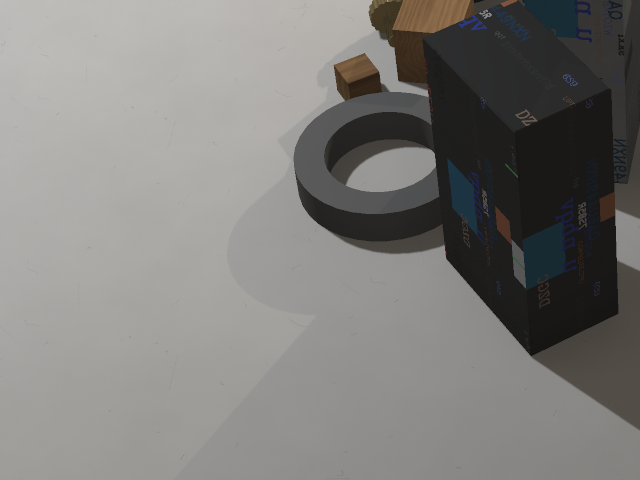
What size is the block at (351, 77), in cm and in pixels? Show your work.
True span ≈ 3.0 cm
Edge pixels: (336, 81), (378, 71)
Span in pixels = √((378 − 336)² + (81 − 71)²) = 43 px
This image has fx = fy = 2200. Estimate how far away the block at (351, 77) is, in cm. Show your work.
Distance from the camera = focal length × true span ÷ span in pixels = 2200 × 3.0 ÷ 43 = 153.5 cm
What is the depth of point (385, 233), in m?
1.373
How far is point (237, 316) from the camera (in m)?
1.346
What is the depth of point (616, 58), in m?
1.319
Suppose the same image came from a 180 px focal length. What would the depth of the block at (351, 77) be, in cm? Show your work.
Distance from the camera = focal length × true span ÷ span in pixels = 180 × 3.0 ÷ 43 = 12.6 cm
